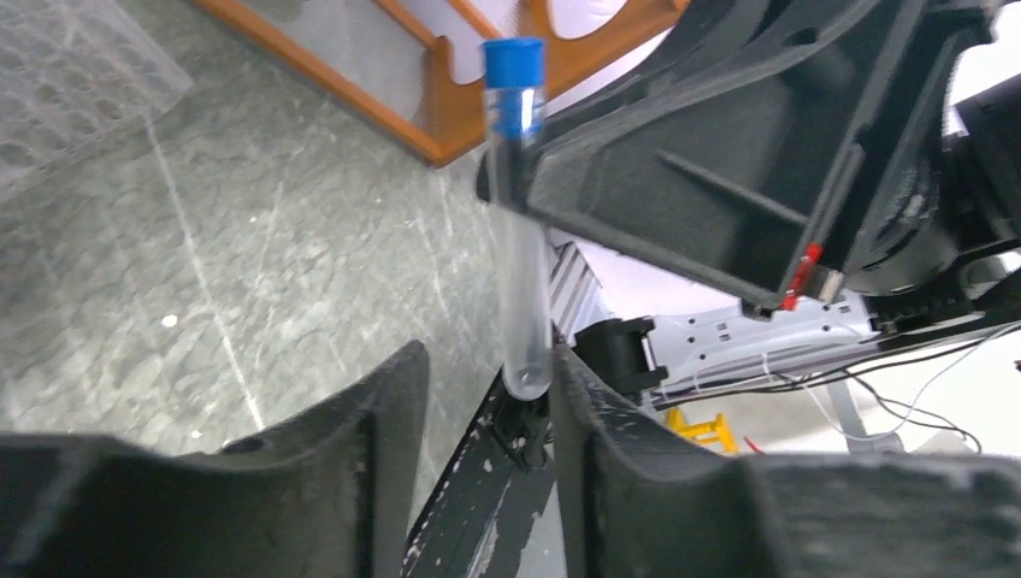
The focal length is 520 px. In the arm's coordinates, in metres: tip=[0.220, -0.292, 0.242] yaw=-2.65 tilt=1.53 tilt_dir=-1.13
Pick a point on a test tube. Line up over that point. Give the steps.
Test tube: at (515, 54)
Where the gripper would land: (149, 485)
Gap right in the image ~ -0.057 m (measured parallel to the ground, though from here the point appears right of the landing spot)
Gap up in the image ~ 0.021 m
Image right, in the arm's axes = (cos(yaw), sin(yaw)) = (cos(-2.65), sin(-2.65)) = (-0.882, -0.472)
Image up, in the arm's axes = (-sin(yaw), cos(yaw)) = (0.472, -0.882)
Move = gap right * image right + gap up * image up = -0.057 * (-0.882, -0.472) + 0.021 * (0.472, -0.882) = (0.060, 0.008) m
Target = tip + move = (0.220, -0.292) + (0.060, 0.008) = (0.280, -0.284) m
Length of the move = sqrt(0.060**2 + 0.008**2) = 0.061 m
Lined up before moving (within 0.02 m)? 0.061 >= 0.02, so no
